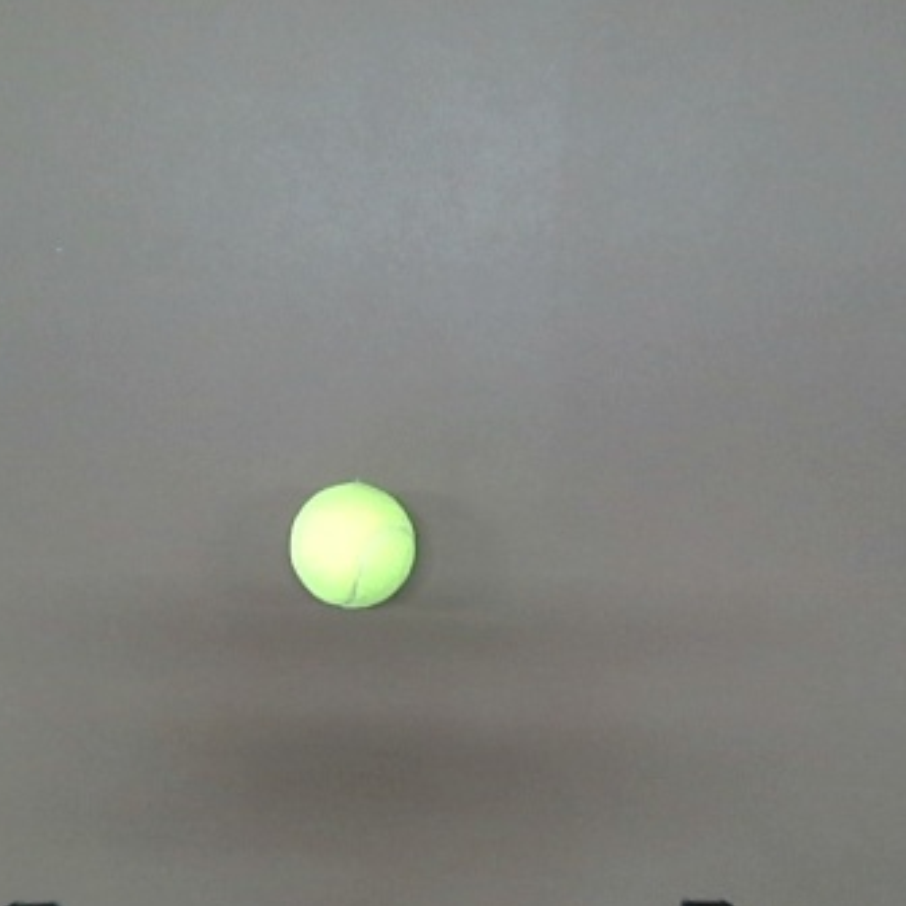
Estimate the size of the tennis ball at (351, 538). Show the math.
Actual span ≈ 6.4 cm
Edge pixels: (351, 484), (351, 608)
Apparent span = 608 - 484 = 124 px
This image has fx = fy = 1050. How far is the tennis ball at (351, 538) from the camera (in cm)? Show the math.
Distance from the camera = focal length × actual span / apparent span = 1050 × 6.4 / 124 = 54.2 cm
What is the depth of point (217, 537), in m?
0.59
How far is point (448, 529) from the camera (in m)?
0.58
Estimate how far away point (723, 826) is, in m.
0.61
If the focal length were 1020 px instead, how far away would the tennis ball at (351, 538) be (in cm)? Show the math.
Distance from the camera = focal length × actual span / apparent span = 1020 × 6.4 / 124 = 52.6 cm
